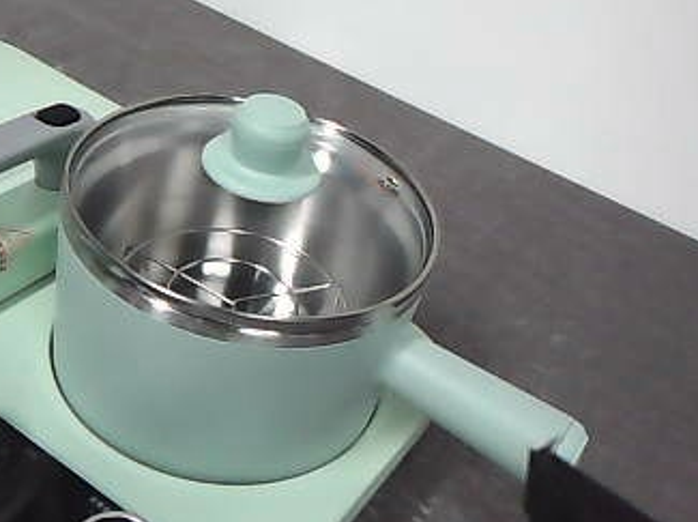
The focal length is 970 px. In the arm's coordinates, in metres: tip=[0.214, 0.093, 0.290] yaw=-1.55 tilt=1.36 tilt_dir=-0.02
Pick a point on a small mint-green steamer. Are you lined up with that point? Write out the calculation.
Small mint-green steamer: at (209, 355)
Where the gripper would land if it went straight down: below the picture
Offset right in the picture ~ -0.006 m
Offset up in the picture ~ 0.187 m
Picture right, in the arm's axes = (cos(yaw), sin(yaw)) = (cos(-1.55), sin(-1.55)) = (0.021, -1.000)
Picture up, in the arm's axes = (-sin(yaw), cos(yaw)) = (1.000, 0.021)
Move = offset right * picture right + offset up * picture up = -0.006 * (0.021, -1.000) + 0.187 * (1.000, 0.021) = (0.187, 0.010) m
New position = tip + move = (0.214, 0.093) + (0.187, 0.010) = (0.401, 0.103) m
Length of the move = sqrt(0.187**2 + 0.010**2) = 0.187 m
Lined up (within 0.02 m)? 0.187 >= 0.02, so no
